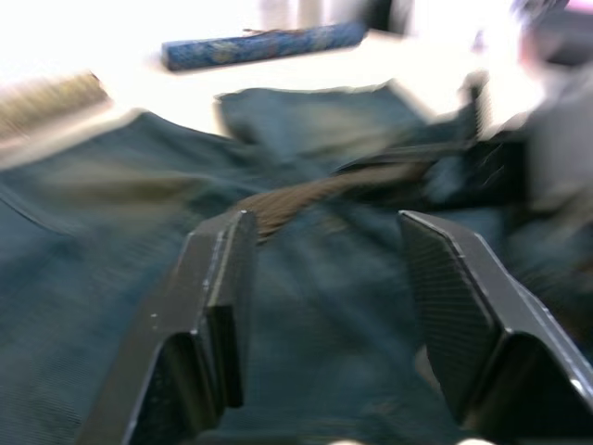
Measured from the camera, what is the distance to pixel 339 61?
64.4cm

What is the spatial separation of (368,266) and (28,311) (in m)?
0.226

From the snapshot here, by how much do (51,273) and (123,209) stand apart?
0.257 feet

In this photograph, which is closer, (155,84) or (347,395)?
(347,395)

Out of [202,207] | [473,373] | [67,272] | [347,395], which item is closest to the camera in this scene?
[473,373]

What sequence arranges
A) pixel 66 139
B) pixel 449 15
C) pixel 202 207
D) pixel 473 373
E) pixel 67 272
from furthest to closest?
pixel 449 15 → pixel 66 139 → pixel 202 207 → pixel 67 272 → pixel 473 373

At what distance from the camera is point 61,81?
43.5 cm

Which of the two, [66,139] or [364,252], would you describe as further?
[66,139]

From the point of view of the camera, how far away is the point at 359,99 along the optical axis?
1.679ft

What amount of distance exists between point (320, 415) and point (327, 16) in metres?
0.782

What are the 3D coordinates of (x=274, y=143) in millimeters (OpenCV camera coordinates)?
(-20, -84, 393)

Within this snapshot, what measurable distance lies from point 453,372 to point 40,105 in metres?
0.504

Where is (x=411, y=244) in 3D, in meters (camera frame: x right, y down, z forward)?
(0.030, 0.006, 0.090)

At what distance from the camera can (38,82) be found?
1.388ft

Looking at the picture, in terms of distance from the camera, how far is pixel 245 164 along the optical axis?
358mm

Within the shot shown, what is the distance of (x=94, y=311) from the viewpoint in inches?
8.90

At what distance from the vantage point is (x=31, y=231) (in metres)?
0.278

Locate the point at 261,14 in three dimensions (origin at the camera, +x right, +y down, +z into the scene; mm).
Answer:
(-62, -411, 719)

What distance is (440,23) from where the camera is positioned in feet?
2.589

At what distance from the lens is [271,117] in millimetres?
441

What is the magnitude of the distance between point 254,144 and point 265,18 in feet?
1.566

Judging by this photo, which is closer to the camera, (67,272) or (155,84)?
(67,272)

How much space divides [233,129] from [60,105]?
0.713 feet
